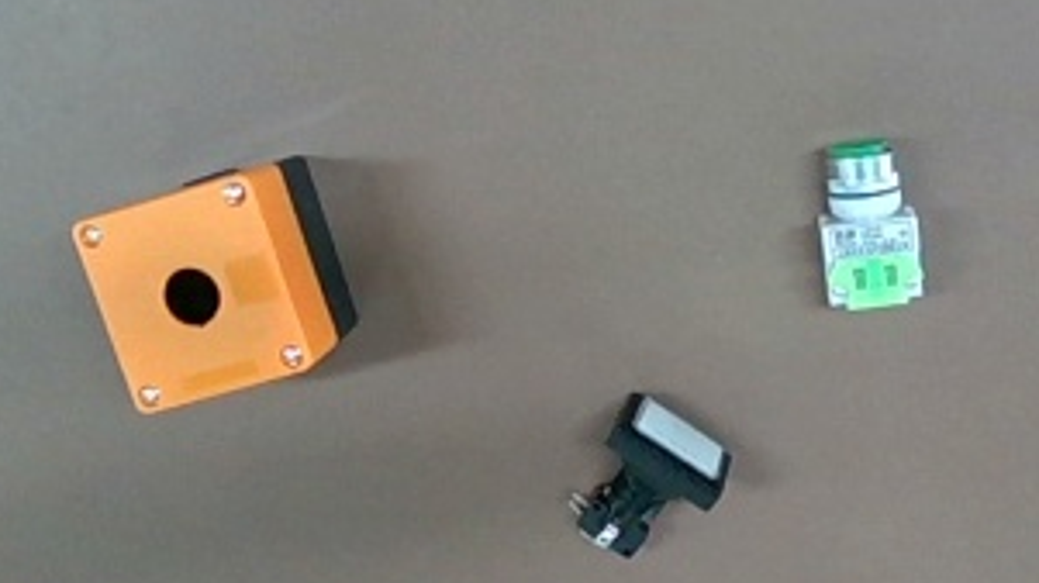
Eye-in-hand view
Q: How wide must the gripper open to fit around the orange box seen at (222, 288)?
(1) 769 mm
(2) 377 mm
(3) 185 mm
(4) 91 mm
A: 4
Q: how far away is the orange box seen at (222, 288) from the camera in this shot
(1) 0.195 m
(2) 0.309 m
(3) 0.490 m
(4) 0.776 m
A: 3
